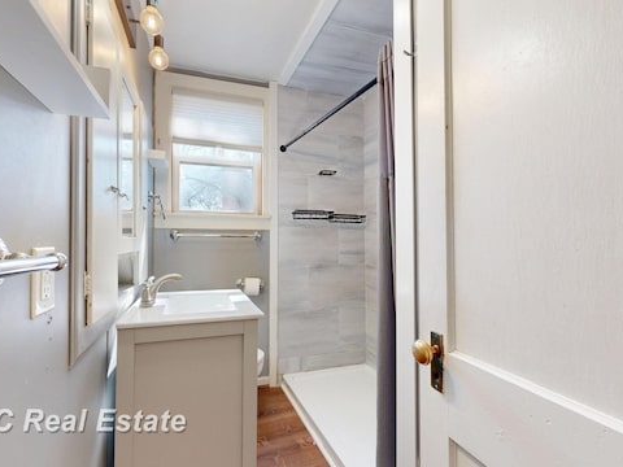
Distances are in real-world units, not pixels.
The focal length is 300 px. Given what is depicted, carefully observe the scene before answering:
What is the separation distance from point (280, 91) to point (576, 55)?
8.14ft

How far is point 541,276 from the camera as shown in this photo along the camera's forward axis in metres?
0.56

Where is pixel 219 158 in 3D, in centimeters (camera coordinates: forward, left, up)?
(257, 80, 64)

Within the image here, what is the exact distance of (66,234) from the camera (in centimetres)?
77

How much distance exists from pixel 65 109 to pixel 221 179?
6.45 feet

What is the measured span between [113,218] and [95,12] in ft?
2.27

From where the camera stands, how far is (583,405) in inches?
19.4

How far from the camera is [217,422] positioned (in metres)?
1.27

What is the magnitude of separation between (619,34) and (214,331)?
4.52 feet

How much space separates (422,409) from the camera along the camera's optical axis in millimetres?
805

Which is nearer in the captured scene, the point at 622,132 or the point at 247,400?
the point at 622,132

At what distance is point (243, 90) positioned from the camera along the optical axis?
2.59 meters

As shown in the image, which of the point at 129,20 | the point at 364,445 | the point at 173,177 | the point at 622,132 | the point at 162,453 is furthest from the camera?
the point at 173,177

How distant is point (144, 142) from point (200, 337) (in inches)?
52.2

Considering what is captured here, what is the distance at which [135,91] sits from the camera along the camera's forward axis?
1.60 meters

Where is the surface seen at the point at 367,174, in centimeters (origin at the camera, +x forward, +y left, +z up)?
(292, -52, 56)

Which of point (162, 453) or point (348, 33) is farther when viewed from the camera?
point (348, 33)

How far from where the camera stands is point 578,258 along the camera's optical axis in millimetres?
509

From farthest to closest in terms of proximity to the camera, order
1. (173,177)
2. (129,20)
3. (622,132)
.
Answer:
(173,177) → (129,20) → (622,132)

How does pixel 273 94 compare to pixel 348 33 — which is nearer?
pixel 348 33

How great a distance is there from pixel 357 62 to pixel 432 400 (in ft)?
7.83

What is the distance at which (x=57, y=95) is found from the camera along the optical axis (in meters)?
0.59

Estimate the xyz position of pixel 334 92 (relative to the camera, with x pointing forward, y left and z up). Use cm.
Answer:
(285, -20, 131)
